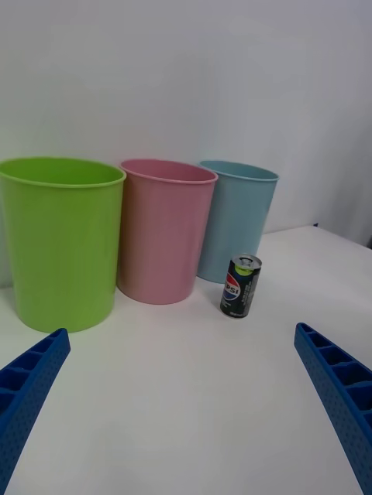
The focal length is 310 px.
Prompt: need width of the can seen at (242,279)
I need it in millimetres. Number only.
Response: 49

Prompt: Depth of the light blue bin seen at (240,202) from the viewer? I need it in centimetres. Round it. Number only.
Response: 56

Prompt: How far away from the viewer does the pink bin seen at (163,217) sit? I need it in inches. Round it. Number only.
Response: 18

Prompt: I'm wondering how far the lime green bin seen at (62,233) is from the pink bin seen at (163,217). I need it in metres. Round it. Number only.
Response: 0.15

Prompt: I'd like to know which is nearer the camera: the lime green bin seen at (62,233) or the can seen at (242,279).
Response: lime green bin

